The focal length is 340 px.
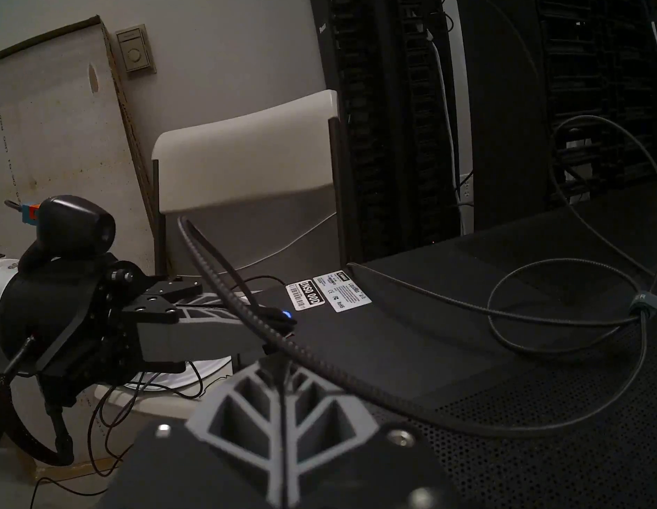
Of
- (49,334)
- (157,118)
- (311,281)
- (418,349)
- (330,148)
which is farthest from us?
(157,118)

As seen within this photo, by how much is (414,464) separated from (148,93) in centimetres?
110.8

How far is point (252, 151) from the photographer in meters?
0.776

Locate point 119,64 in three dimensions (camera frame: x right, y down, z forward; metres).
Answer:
(-0.569, -0.542, 0.832)

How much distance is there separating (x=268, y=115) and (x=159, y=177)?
31.1cm

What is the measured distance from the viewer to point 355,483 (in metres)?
0.060

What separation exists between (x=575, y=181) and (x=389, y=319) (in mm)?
365

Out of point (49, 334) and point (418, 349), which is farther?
point (418, 349)

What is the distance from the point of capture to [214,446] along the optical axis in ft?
0.220

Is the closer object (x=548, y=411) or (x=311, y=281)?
(x=548, y=411)

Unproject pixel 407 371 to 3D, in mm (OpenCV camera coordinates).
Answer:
(47, 67, 197)

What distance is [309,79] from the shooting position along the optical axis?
1.028m

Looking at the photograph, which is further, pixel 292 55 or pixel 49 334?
pixel 292 55

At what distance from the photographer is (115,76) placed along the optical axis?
77.3cm

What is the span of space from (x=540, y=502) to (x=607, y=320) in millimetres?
145

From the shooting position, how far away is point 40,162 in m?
0.746

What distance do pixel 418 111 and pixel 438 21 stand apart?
28.4 centimetres

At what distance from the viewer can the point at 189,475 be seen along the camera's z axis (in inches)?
2.29

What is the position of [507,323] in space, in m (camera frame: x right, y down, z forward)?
(0.119, 0.044, 0.225)

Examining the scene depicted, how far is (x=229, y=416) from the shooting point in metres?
0.082

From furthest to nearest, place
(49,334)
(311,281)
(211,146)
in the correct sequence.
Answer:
(211,146) → (311,281) → (49,334)

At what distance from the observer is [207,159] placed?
2.597 ft

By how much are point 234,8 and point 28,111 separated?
641 millimetres
